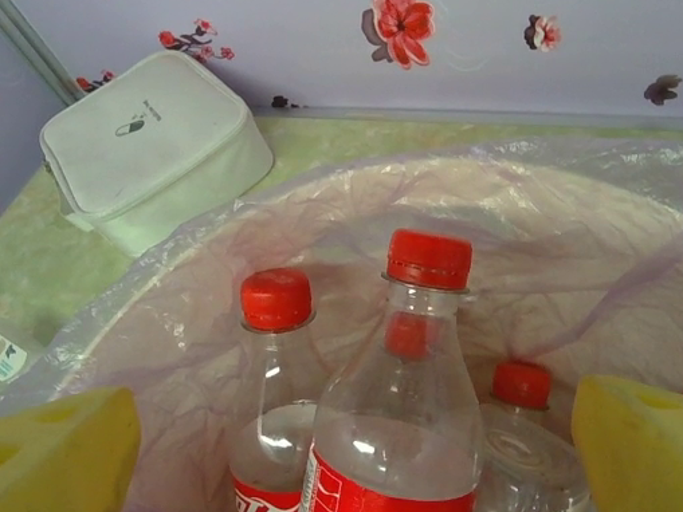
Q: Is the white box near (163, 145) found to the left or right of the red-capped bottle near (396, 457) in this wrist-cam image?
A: left
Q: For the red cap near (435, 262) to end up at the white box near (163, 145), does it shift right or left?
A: left
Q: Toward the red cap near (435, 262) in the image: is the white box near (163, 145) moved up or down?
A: down
